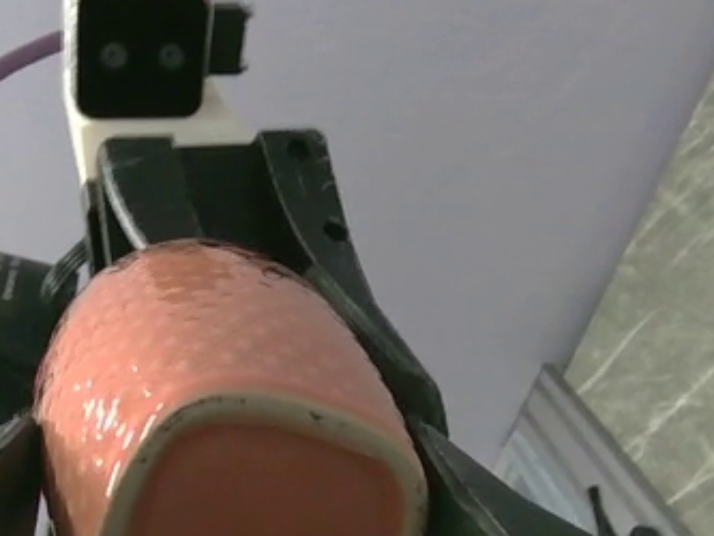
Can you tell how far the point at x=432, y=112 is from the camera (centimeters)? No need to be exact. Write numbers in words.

Sixty-seven centimetres.

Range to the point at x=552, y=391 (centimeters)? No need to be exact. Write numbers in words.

Seventy-seven centimetres.

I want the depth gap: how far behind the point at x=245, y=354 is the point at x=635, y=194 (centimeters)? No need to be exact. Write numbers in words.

Sixty-one centimetres.

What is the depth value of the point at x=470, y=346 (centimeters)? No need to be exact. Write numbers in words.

Seventy-six centimetres.

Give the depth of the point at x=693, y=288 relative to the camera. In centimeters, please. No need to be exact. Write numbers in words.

Sixty-five centimetres.

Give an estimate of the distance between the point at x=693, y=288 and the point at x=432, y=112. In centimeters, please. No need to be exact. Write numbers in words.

Twenty-three centimetres.

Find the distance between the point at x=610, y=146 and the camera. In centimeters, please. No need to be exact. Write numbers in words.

Seventy-one centimetres.

